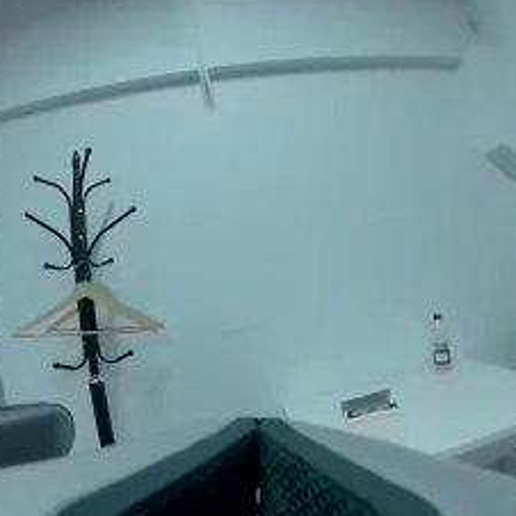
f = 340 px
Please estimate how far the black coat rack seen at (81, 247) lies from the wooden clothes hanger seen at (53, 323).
Around 277 mm.
